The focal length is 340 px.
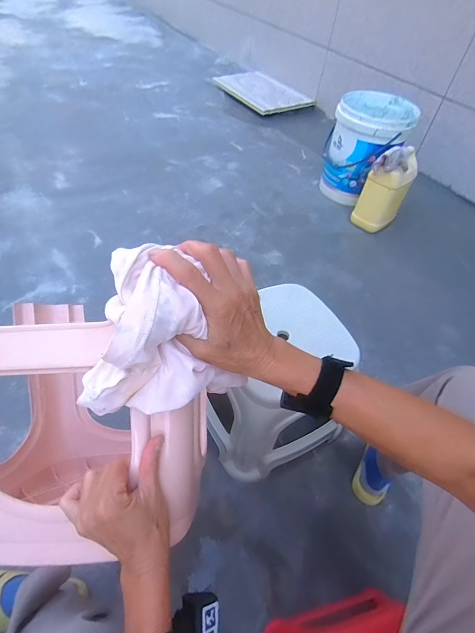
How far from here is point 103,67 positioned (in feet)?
7.412

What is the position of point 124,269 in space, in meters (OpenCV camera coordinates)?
(-0.096, -0.040, 0.286)

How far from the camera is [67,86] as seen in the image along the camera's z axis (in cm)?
202.7

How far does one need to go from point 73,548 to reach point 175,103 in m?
2.241

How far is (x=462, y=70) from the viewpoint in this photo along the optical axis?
56.22 inches

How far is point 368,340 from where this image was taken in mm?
1061

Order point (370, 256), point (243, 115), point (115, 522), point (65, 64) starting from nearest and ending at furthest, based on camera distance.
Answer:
point (115, 522), point (370, 256), point (243, 115), point (65, 64)

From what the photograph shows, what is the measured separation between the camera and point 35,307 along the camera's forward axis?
57.8cm

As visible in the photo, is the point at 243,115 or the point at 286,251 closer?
the point at 286,251

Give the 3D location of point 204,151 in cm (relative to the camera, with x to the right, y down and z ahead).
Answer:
(-16.4, -79.7, 168.5)

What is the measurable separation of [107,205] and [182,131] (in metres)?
0.719

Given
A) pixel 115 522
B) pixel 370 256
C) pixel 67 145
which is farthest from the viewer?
pixel 67 145

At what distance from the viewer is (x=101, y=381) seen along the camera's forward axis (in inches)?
11.35

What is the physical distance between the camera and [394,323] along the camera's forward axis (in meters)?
1.101

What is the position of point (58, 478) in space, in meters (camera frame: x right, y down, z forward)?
(-0.282, 0.255, 0.519)

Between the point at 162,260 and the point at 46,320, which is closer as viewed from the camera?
the point at 162,260

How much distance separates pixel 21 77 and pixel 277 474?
101.39 inches

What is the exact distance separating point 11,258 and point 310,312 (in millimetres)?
1013

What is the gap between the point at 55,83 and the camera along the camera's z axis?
203.4 centimetres

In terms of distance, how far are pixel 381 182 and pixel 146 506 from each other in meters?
1.290

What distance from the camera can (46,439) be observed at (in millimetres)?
528

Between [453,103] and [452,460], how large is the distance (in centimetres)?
173.2
